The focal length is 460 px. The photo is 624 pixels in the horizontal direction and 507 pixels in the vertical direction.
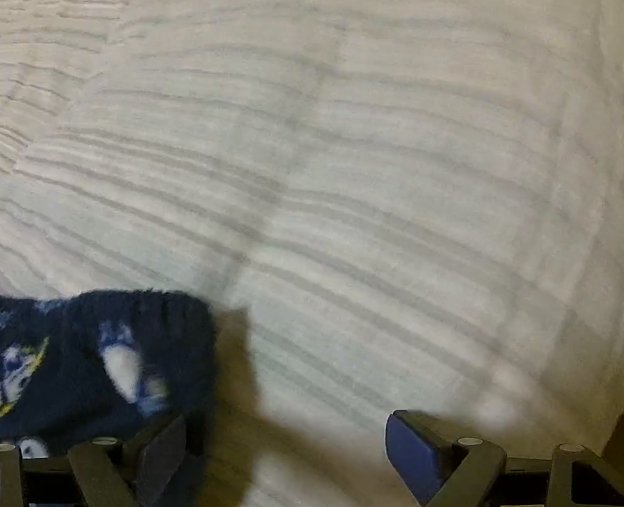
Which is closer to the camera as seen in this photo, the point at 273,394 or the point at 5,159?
the point at 273,394

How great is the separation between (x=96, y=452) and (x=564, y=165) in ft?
0.639

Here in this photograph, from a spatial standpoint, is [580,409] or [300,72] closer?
[580,409]

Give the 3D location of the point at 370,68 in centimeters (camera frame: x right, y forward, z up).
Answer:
(3.1, 23.1, 9.9)

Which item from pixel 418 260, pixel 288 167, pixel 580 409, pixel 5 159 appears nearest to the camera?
pixel 580 409

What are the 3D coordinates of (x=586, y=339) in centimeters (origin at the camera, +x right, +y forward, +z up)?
(10.3, 14.8, -2.9)

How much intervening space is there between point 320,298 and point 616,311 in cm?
12.0

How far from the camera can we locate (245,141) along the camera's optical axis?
0.237 m

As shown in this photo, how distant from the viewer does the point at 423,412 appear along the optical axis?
0.156m

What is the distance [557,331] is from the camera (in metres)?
0.151

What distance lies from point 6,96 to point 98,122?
20.9 cm

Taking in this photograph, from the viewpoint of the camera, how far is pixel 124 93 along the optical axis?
306 mm

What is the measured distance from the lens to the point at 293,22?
271mm

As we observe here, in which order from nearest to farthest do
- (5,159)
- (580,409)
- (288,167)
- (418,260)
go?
(580,409) → (418,260) → (288,167) → (5,159)

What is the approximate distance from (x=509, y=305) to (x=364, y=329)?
57mm

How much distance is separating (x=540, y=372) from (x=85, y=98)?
36.3 centimetres

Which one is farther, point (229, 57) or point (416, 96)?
point (229, 57)

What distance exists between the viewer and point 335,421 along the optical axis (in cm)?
16.6

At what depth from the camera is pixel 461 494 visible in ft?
0.230

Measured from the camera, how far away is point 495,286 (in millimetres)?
165

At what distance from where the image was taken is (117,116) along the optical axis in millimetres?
295

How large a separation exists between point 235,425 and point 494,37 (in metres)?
0.230

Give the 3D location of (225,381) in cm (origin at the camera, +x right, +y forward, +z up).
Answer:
(-3.7, 18.9, -5.4)
